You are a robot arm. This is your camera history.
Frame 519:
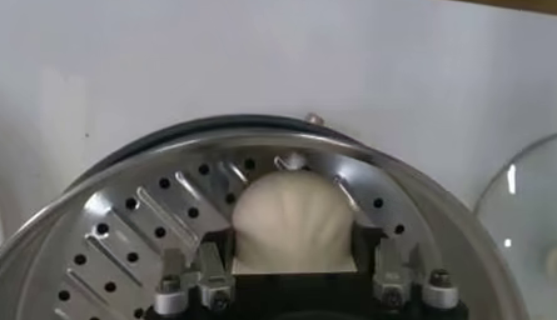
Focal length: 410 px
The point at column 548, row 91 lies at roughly 17.3 in from the camera.
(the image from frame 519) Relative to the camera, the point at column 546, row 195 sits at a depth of 18.0 in.
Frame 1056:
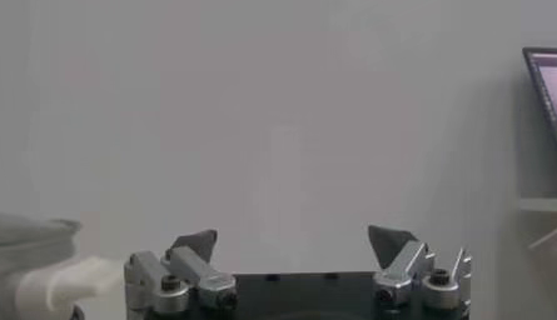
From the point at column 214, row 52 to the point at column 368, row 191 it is 13.2 in.
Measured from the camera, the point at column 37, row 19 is 24.8 in away.
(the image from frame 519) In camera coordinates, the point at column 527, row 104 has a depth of 17.3 in.
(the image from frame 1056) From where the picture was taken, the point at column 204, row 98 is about 25.8 in away.
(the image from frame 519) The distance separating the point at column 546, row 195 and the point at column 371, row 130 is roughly 8.8 in.
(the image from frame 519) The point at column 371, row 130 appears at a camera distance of 16.5 in.
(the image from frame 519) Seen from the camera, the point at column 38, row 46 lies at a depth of 14.1 in.
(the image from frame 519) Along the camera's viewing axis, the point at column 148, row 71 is 14.8 in out.
